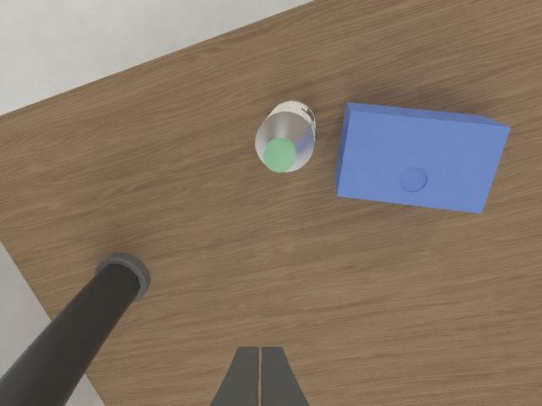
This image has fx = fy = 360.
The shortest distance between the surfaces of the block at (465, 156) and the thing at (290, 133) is 3.5 cm.
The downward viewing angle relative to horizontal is 66 degrees.
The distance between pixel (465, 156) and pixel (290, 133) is 20.3 cm.
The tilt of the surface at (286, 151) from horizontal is 0 degrees.
